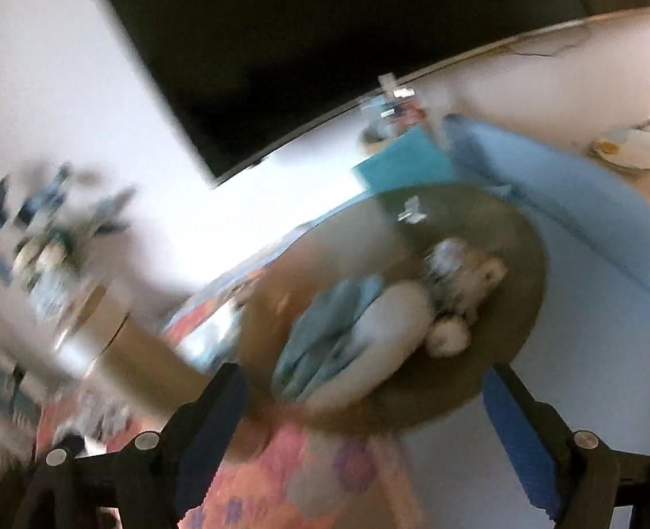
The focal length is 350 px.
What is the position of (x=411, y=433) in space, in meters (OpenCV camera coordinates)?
(0.061, 0.124, 0.232)

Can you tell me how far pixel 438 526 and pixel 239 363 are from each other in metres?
0.202

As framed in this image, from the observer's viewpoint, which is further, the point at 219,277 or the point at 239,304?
the point at 219,277

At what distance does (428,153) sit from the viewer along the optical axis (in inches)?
13.80

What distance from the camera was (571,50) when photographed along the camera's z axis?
1.513ft

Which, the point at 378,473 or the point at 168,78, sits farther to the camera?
the point at 168,78

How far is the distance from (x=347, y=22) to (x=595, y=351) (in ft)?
1.374

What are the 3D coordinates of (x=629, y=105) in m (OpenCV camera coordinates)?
(0.702, -0.389, 0.533)

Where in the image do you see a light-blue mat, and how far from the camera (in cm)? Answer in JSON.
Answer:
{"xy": [588, 383], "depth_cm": 18.8}

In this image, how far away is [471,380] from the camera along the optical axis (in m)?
0.192

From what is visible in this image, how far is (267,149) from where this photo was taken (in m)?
0.415

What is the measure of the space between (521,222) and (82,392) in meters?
0.726

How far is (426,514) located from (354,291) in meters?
0.180

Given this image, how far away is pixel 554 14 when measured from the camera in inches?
13.54

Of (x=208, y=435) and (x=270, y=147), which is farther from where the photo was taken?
(x=270, y=147)

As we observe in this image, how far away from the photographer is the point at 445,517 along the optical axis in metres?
0.173

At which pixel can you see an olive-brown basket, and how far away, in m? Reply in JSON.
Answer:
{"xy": [519, 234], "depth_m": 0.246}

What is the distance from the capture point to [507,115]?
20.89 inches

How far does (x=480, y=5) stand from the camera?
339 millimetres
